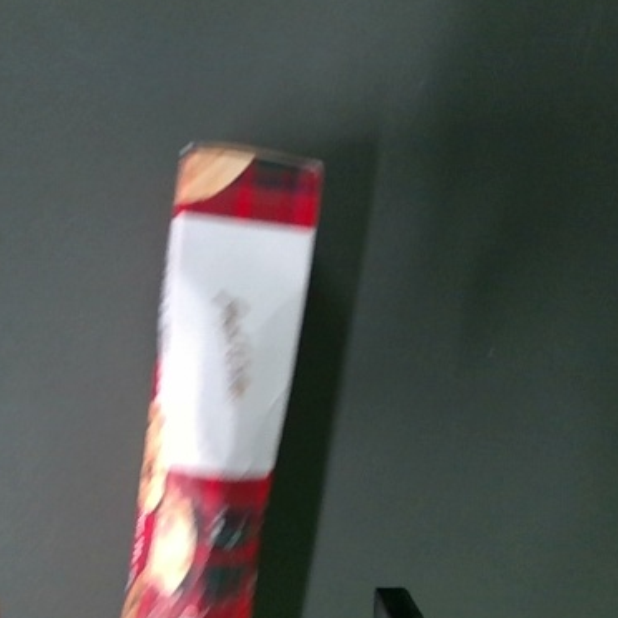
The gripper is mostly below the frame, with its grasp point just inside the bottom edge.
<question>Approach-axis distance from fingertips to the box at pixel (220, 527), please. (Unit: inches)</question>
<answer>Close to 2.3 inches.</answer>
